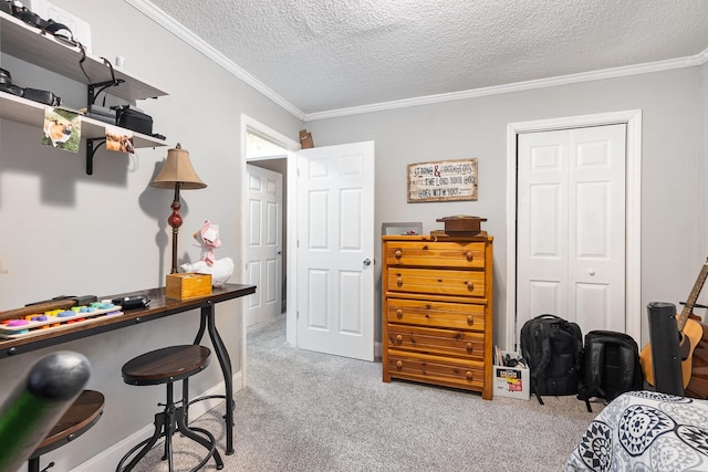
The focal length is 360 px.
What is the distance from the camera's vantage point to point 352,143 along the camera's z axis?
354cm

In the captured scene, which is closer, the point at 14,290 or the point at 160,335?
the point at 14,290

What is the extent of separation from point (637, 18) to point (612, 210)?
1340 millimetres

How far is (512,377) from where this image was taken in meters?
2.59

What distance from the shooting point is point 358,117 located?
3592mm

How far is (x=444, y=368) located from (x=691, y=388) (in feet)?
4.86

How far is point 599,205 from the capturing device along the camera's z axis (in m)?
2.86

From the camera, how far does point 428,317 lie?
9.04ft

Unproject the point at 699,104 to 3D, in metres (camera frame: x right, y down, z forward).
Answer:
(2.52, -0.96, 2.62)

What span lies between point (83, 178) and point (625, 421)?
94.3 inches

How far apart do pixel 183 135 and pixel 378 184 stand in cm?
183

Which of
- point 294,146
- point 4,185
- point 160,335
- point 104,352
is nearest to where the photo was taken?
point 4,185

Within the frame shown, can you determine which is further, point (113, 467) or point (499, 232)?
point (499, 232)

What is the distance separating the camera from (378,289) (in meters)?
3.49

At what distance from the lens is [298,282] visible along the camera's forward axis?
363cm

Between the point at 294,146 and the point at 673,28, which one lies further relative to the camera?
the point at 294,146

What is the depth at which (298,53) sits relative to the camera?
254cm

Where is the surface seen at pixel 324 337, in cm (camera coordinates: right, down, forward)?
(-29, 100, 351)

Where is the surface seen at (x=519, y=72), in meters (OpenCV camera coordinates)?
(1.30, -1.28, 2.81)

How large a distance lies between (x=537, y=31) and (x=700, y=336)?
2138mm

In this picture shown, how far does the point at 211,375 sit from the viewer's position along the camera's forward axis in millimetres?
2527

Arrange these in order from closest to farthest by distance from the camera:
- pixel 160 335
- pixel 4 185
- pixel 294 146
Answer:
pixel 4 185 → pixel 160 335 → pixel 294 146

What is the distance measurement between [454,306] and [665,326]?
1274 mm
